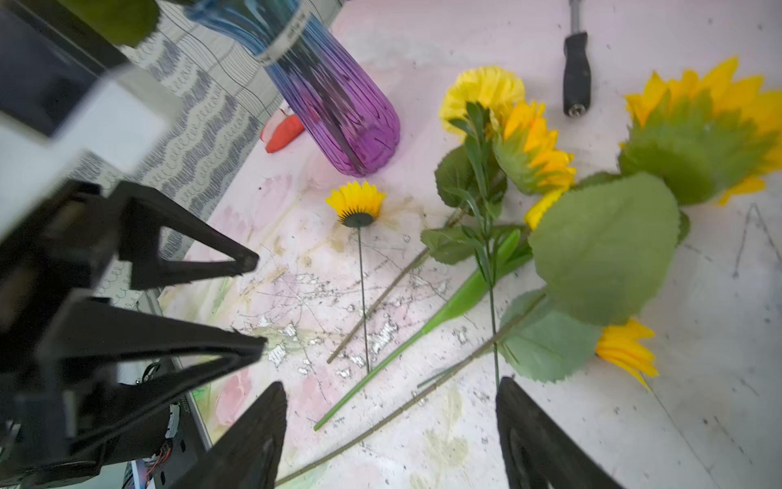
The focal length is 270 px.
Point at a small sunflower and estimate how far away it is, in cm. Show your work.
Position in the image: (356, 201)
Edge pixels: (338, 216), (376, 189)
Size in the image = sqrt((376 - 338)^2 + (216 - 189)^2) = 47 px
Real size: about 5.2 cm
Distance = focal length * real size / size in the image = 270 * 5.2 / 47 = 29.9 cm
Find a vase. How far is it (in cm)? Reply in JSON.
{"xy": [343, 109], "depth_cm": 28.7}
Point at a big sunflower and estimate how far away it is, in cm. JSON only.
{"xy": [704, 139], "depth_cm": 15.1}
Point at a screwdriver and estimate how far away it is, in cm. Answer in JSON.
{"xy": [576, 85], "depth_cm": 24.8}
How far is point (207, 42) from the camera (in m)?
0.498
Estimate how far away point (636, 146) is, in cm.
17.7
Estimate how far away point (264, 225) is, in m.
0.445
